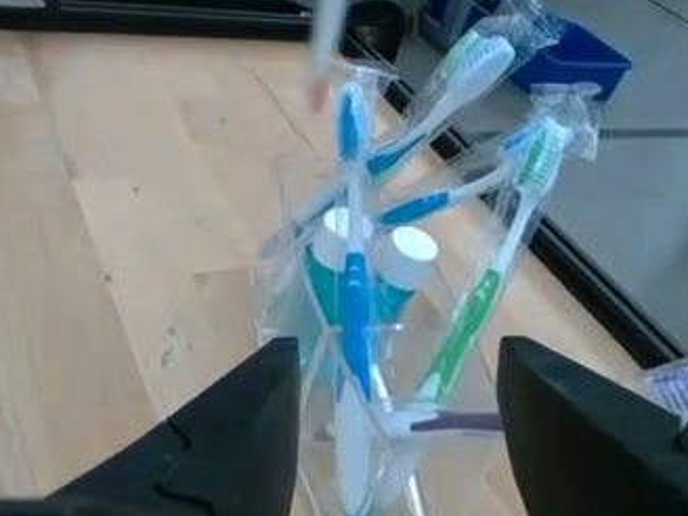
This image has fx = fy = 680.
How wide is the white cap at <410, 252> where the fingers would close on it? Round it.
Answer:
2cm
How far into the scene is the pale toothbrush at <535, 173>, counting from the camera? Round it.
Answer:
27cm
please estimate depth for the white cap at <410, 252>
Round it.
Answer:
30cm
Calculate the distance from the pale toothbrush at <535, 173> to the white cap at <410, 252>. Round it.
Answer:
6cm
